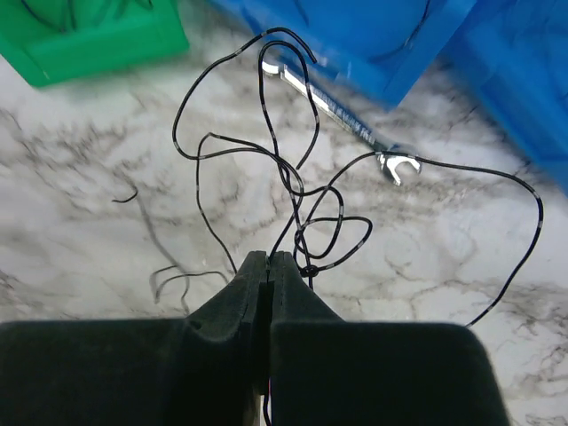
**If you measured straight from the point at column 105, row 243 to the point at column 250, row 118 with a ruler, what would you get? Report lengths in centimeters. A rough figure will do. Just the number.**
16

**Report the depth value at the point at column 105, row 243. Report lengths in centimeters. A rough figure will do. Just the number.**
29

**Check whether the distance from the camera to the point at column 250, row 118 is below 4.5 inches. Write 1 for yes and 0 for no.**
0

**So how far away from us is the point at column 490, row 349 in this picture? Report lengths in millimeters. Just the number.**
271

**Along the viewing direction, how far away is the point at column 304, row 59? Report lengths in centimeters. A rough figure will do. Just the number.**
23

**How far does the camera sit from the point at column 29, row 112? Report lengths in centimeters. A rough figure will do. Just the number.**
28

